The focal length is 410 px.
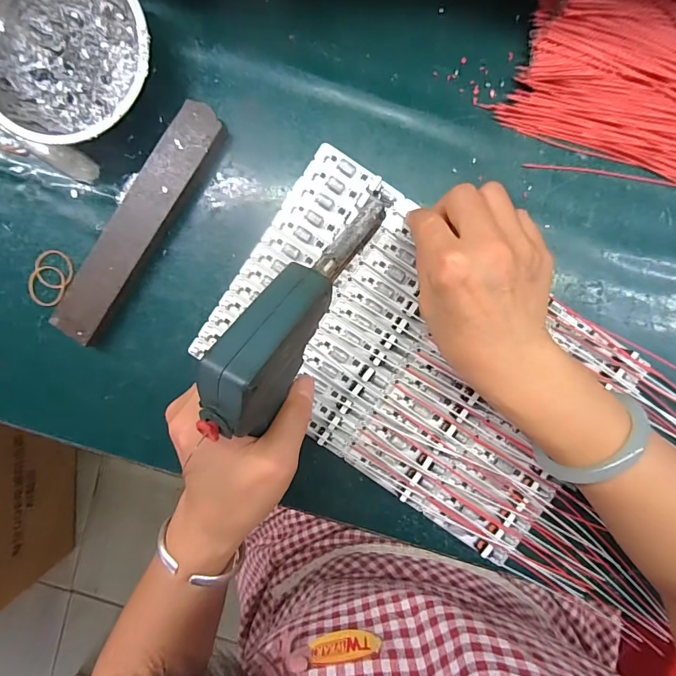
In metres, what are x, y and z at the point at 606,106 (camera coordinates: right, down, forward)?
(0.190, -0.164, 0.295)

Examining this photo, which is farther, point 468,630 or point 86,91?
point 86,91

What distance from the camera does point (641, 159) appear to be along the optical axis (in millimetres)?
305

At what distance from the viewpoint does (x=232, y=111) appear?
12.44 inches

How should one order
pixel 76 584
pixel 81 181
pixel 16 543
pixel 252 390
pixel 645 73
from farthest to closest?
1. pixel 76 584
2. pixel 16 543
3. pixel 81 181
4. pixel 645 73
5. pixel 252 390

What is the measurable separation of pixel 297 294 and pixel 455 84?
22.1 centimetres

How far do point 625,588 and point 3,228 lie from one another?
570 millimetres

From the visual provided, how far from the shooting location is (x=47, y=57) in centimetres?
30.8

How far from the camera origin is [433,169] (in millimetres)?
313

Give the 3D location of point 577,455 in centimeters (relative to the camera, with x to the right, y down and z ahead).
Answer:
(14.1, 6.9, 24.3)

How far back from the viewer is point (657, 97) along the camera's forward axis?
0.289 m

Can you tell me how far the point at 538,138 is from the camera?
310mm

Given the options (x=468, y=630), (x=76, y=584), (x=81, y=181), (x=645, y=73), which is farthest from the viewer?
(x=76, y=584)

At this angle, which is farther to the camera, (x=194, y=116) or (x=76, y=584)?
(x=76, y=584)

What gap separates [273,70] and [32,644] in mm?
1738

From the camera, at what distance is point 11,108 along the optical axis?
294mm

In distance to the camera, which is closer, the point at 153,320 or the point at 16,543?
the point at 153,320

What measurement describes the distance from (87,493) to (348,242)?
121.8 centimetres

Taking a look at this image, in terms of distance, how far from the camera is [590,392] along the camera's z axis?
246 millimetres

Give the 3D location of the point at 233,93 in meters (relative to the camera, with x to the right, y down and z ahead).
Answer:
(-0.080, -0.187, 0.315)

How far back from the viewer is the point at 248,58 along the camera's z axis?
313mm

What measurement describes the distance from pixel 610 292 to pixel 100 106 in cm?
41.3

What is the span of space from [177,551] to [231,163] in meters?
0.281
